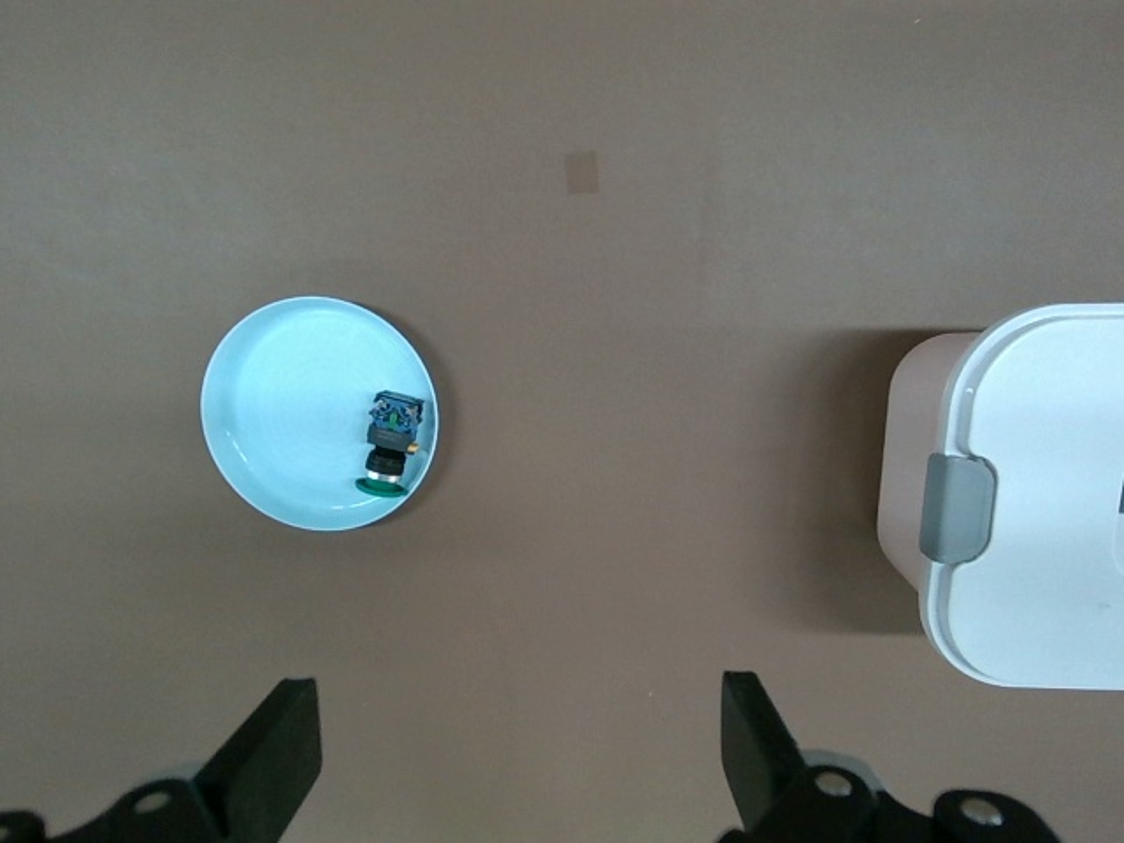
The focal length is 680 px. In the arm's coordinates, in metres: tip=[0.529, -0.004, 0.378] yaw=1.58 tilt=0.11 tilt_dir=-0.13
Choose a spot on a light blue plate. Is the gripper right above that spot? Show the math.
Light blue plate: pixel (294, 376)
Where the gripper would land: (562, 411)
Error right in the image ≈ -0.211 m
Error up in the image ≈ 0.033 m
Image right, in the arm's axes = (cos(yaw), sin(yaw)) = (cos(1.58), sin(1.58)) = (-0.009, 1.000)
Image up, in the arm's axes = (-sin(yaw), cos(yaw)) = (-1.000, -0.009)
Move = error right · image right + error up · image up = -0.211 · (-0.009, 1.000) + 0.033 · (-1.000, -0.009) = (-0.031, -0.211) m
Goal = tip + move = (0.529, -0.004) + (-0.031, -0.211) = (0.498, -0.215) m
Length of the move = √((-0.031)² + (-0.211)²) = 0.213 m
Lined up (within 0.02 m)? 0.213 ≥ 0.02, so no
